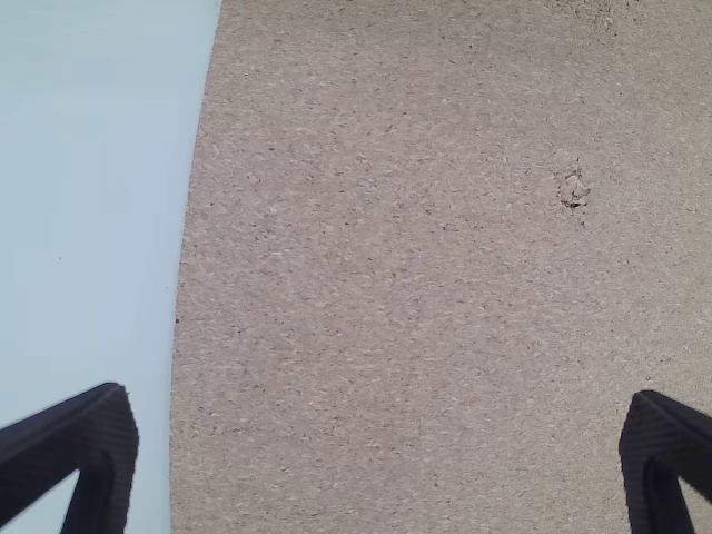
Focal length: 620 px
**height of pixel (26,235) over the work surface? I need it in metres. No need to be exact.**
0.00 meters

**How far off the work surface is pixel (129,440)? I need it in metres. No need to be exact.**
0.09 meters

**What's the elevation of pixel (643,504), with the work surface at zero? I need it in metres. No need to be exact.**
0.10 meters

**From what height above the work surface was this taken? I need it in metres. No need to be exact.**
0.18 meters

